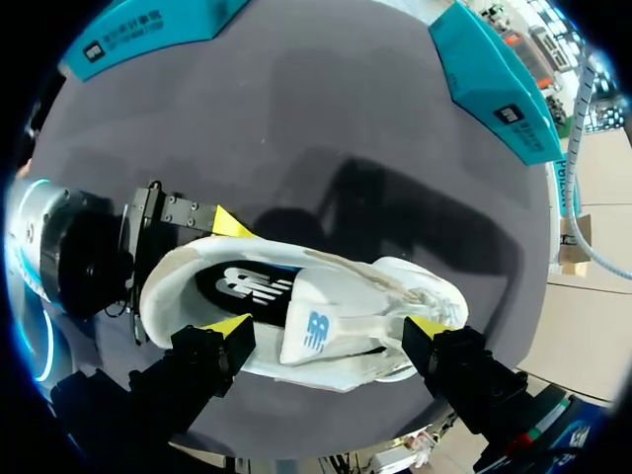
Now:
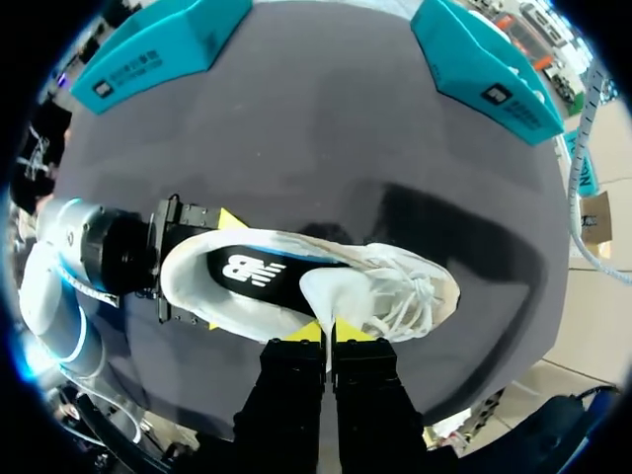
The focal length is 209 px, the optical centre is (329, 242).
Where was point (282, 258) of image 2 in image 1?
[293, 274]
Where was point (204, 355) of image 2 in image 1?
hidden
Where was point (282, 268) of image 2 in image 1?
[292, 285]
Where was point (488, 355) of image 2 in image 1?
hidden
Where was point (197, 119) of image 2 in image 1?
[192, 92]
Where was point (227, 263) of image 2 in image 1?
[222, 276]
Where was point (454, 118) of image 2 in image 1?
[465, 131]
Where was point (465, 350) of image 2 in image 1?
hidden
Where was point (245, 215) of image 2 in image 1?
[239, 210]
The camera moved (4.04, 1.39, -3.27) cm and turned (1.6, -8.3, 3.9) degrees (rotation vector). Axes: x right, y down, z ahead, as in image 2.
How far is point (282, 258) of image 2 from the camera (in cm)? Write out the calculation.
Same point in image 1: (293, 274)
Lens distortion: small
Without the rotation = (293, 274) rotated by (-1.6, 8.3, -3.9) degrees = (326, 281)
Disparity in x = 326 − 282 = 44 px
Pixels from centre = 326 − 329 = -3 px
Depth = (focal length × move right − pixels from centre × move ahead) ÷ disparity = (209 × 4.04 − (-3) × (-3.27)) ÷ 44 = (844.36 − 9.81) ÷ 44 = 834.55 ÷ 44 = 19.0 cm
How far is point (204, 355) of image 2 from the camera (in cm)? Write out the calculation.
Same point in image 1: hidden, so can't triangulate
Depth ≈ 21.3 cm
